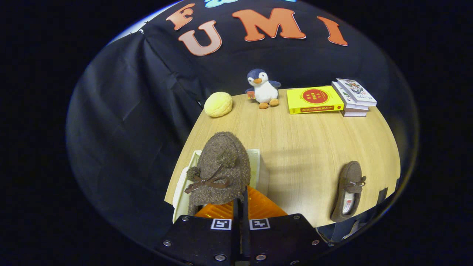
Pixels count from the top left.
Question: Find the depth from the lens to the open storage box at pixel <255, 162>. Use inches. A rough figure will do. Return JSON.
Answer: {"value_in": 10}

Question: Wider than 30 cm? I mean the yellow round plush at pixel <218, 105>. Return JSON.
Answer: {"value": false}

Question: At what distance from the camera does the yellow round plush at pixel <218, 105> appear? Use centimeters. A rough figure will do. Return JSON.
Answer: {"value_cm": 61}

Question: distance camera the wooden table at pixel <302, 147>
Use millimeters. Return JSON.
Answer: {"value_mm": 408}

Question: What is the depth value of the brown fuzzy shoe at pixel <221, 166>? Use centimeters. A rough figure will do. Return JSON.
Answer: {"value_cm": 13}

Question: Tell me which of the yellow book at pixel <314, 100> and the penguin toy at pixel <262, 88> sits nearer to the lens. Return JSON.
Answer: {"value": "yellow book"}

